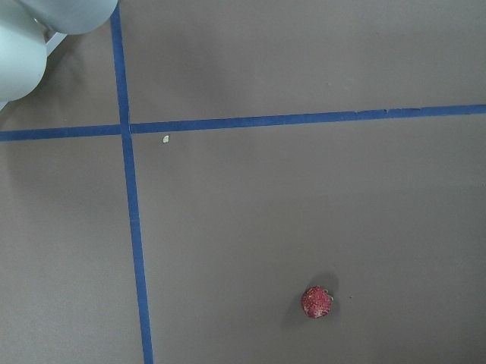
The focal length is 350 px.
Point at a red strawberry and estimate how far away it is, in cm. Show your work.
Location: (316, 301)
Edge pixels: (307, 290), (325, 314)
Apparent span = √((325 − 307)² + (314 − 290)²) = 30 px
Physical span ≈ 2.9 cm
Depth = focal length × physical span / apparent span = 350 × 2.9 / 30 = 33.8 cm
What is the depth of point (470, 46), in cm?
36.3
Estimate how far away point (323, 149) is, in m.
0.36
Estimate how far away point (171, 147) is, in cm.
35.4
